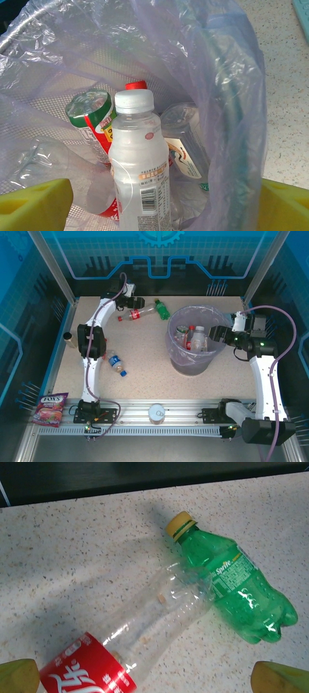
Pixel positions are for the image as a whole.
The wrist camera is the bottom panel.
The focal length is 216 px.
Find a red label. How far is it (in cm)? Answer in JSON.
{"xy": [88, 681], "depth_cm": 14.0}
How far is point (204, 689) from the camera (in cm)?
22.5
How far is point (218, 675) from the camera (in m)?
0.234
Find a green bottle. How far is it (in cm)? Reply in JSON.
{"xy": [235, 591], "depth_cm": 20.6}
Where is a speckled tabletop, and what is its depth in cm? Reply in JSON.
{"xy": [47, 561], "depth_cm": 21.4}
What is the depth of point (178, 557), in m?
0.260
